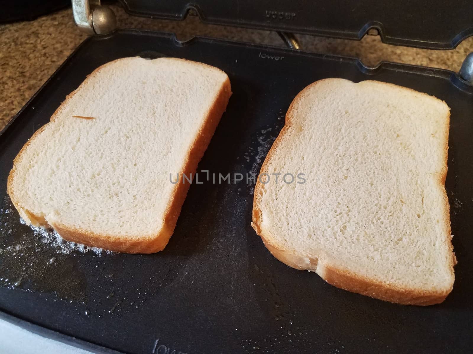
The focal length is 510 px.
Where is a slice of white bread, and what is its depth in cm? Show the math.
Location: (361, 191)
Edges: (327, 80), (399, 303)
Size in pixels = √((399 - 327)² + (303 - 80)²) = 234 px
Real size ≈ 11.5 cm
Distance from the camera = focal length · real size / size in pixels = 510 · 11.5 / 234 = 25.1 cm
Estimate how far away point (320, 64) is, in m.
0.313
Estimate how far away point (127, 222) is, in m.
0.247
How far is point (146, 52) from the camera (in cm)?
33.1
